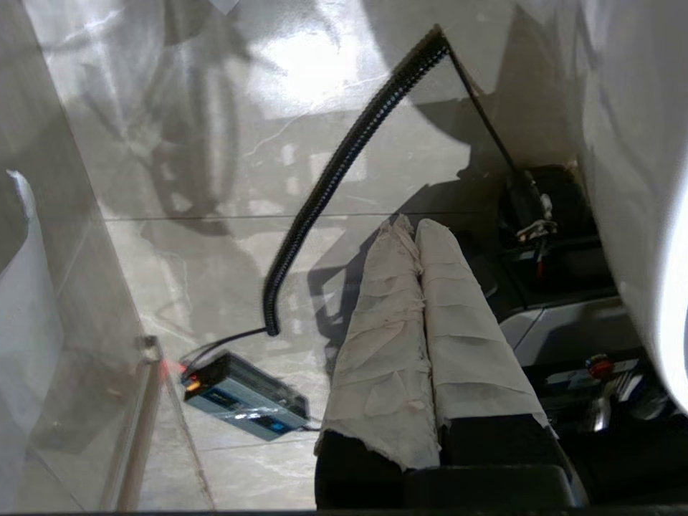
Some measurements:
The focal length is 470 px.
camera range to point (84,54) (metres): 0.470
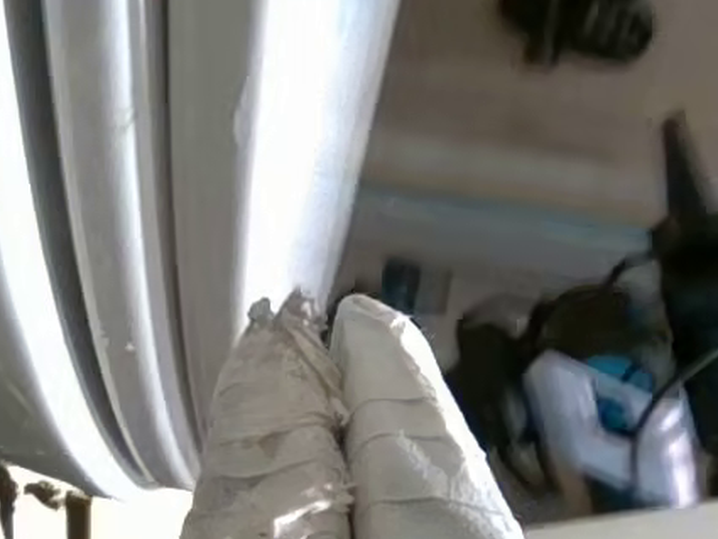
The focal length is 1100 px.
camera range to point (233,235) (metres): 0.172
